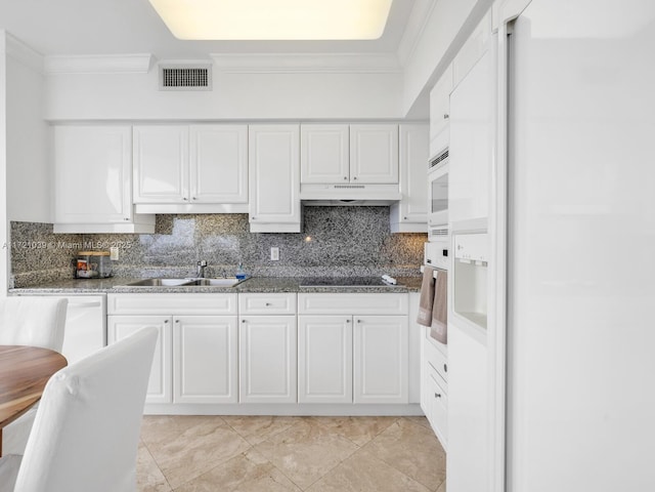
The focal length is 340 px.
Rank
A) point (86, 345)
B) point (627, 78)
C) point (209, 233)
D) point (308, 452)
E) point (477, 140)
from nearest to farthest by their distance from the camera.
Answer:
point (627, 78) → point (477, 140) → point (308, 452) → point (86, 345) → point (209, 233)

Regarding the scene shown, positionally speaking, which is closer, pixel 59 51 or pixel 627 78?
pixel 627 78

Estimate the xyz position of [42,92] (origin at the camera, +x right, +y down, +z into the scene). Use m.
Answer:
(-2.17, -1.17, 2.61)

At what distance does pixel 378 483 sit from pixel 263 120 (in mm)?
2487

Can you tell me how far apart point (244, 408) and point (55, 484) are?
1785mm

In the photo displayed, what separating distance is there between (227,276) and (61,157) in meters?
1.57

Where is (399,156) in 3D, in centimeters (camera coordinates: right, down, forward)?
(56, -70, 266)

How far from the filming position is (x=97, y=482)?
0.91 metres

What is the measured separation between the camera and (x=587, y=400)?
0.63m

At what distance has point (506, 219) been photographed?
2.92ft

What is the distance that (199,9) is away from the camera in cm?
223

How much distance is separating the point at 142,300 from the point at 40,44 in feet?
6.38

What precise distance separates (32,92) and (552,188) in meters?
3.37

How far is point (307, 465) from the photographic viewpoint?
191 cm

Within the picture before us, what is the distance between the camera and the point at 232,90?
2.61 metres

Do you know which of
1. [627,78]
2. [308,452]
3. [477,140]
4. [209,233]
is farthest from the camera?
[209,233]

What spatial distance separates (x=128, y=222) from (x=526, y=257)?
2.80 m

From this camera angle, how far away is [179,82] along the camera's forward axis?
261cm

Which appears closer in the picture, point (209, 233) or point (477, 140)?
point (477, 140)

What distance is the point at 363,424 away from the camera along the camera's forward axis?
234 centimetres

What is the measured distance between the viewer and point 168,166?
8.79 ft

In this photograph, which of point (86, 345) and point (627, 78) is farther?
point (86, 345)

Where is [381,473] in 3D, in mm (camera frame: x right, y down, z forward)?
(292, 1232, 1861)
